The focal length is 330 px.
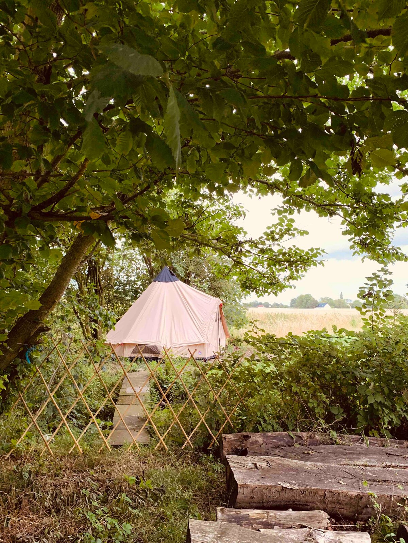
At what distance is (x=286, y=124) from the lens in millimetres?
778

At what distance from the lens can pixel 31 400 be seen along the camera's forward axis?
3387 millimetres

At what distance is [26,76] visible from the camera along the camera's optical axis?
95 centimetres

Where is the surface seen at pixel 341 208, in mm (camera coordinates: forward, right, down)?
(3186, 1348, -617)

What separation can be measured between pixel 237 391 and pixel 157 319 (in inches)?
144

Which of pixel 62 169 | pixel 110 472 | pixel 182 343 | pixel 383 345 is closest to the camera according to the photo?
pixel 62 169

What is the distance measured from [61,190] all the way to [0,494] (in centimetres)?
224

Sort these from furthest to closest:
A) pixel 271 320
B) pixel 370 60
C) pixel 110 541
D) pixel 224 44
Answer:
1. pixel 271 320
2. pixel 110 541
3. pixel 370 60
4. pixel 224 44

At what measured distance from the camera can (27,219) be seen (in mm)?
1069

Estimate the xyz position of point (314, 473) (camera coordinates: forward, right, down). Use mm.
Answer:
(2225, 756, 1382)

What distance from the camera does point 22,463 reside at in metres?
2.65

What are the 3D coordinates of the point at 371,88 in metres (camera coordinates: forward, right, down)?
(0.70, 0.36, -0.40)

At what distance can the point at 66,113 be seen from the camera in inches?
28.3

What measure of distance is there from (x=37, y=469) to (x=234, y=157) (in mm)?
2728

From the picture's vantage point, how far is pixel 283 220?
3.63m

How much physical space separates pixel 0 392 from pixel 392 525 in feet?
9.82

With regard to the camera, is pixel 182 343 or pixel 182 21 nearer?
pixel 182 21

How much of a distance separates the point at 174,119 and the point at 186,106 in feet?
0.21

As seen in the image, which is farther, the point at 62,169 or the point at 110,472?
the point at 110,472

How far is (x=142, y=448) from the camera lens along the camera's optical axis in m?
3.19

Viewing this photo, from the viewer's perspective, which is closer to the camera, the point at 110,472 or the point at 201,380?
the point at 110,472

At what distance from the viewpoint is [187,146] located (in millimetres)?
1389

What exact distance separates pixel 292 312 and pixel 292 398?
6355 millimetres
